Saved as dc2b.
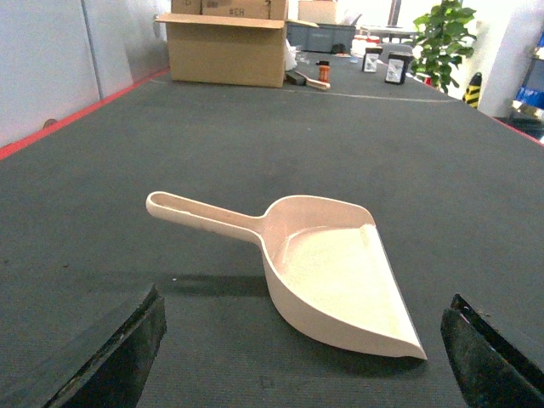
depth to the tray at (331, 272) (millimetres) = 420
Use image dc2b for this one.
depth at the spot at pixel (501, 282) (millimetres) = 427
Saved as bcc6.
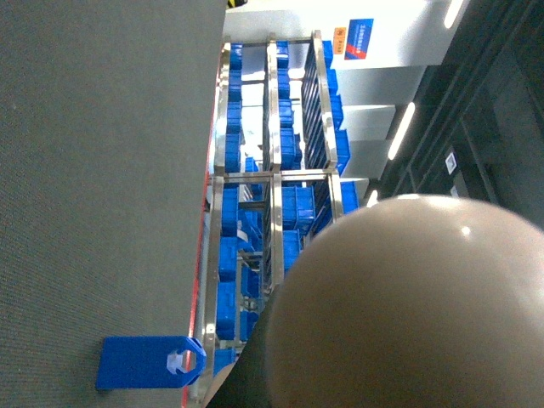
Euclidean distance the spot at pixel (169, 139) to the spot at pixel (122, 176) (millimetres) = 186
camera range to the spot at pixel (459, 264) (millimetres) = 70
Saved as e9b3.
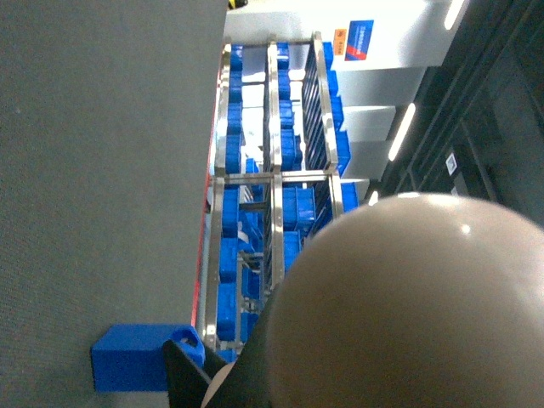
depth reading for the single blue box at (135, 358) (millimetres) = 301
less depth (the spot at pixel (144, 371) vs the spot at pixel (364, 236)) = spot at pixel (364, 236)
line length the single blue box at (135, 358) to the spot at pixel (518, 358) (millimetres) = 309
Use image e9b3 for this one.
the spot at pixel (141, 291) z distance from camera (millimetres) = 448
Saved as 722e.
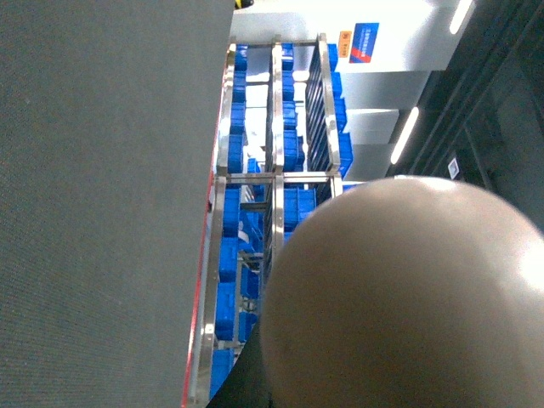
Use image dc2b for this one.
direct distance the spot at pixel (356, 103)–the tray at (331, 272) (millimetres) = 975
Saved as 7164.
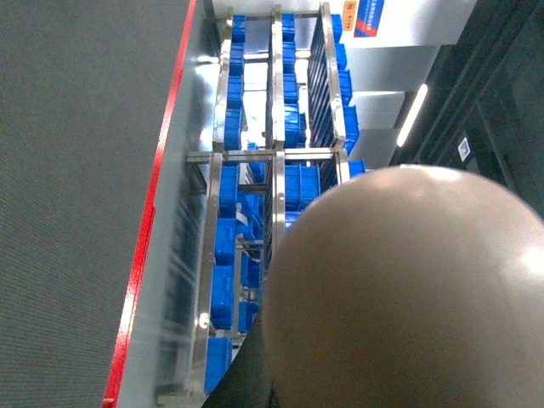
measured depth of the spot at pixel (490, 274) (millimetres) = 71
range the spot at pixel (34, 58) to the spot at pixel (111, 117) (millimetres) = 96
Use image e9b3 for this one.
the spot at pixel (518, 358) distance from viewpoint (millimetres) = 62
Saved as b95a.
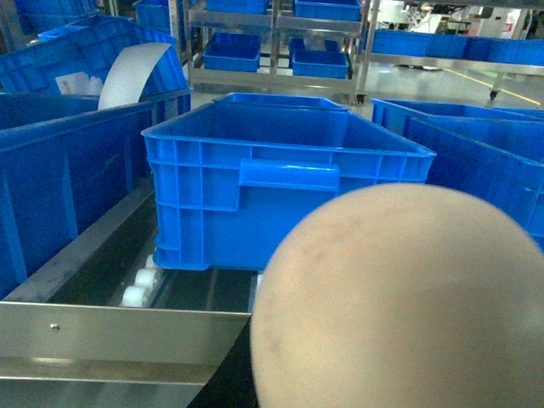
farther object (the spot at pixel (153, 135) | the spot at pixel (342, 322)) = spot at pixel (153, 135)
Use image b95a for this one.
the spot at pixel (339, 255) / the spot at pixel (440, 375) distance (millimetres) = 29
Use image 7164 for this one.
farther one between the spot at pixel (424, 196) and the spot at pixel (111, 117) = spot at pixel (111, 117)
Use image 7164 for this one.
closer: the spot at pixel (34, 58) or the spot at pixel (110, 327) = spot at pixel (34, 58)
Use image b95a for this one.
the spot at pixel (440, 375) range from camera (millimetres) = 61
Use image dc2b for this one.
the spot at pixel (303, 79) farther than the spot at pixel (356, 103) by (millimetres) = 214
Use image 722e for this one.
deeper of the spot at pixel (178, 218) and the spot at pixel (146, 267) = spot at pixel (178, 218)
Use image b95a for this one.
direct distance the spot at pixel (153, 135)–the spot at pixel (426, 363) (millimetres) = 348
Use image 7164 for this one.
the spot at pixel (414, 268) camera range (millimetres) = 73
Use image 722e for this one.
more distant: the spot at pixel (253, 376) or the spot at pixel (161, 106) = spot at pixel (161, 106)
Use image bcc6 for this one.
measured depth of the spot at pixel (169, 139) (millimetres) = 565
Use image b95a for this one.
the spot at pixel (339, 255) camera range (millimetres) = 75
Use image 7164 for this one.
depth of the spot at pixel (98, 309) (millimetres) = 290
